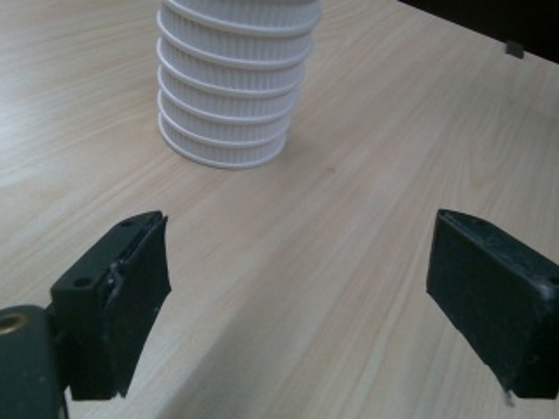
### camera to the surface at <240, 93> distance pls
Roughly 178 millimeters

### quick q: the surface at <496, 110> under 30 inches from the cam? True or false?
True

